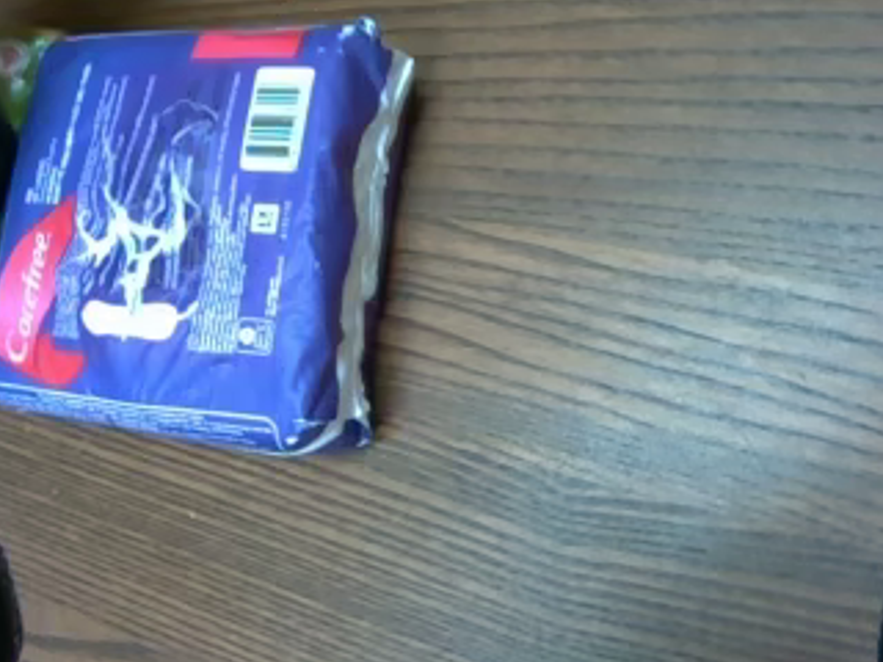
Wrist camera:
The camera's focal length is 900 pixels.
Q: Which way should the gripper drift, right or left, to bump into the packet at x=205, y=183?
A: left
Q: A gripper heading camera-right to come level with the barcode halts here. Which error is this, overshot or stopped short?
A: overshot
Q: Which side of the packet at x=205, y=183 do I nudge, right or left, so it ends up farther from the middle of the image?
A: right
